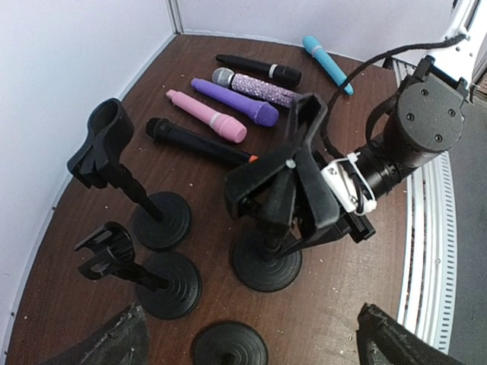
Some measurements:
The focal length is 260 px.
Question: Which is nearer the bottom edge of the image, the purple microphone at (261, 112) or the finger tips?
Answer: The finger tips

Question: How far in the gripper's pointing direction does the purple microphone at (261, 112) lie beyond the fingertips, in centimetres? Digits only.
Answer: 44.7

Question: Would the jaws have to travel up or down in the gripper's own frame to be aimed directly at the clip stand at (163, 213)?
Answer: down

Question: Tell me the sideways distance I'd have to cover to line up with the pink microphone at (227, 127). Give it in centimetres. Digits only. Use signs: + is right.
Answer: -5.0

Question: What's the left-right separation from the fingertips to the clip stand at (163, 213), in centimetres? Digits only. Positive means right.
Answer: -15.4

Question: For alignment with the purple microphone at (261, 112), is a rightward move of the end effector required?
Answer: Yes

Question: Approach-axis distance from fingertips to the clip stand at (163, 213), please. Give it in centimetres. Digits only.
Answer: 30.6

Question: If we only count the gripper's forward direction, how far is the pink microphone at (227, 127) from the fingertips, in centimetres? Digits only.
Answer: 42.5

